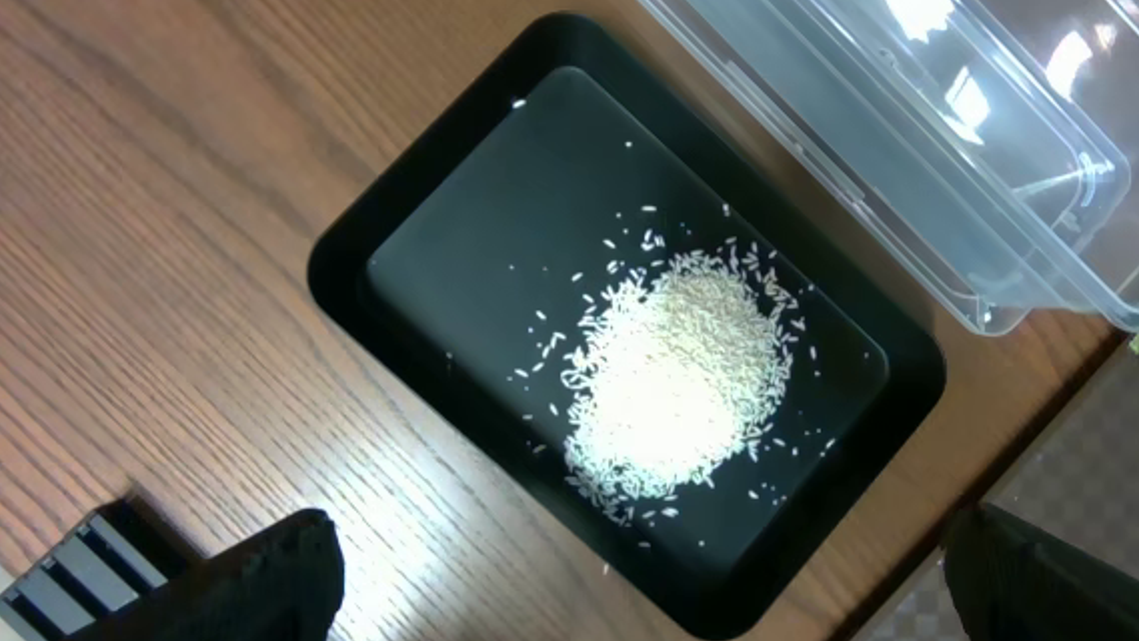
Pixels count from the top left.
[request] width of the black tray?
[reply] 20.2 centimetres.
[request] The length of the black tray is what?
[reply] 28.7 centimetres.
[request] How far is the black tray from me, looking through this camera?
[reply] 34.8 centimetres.
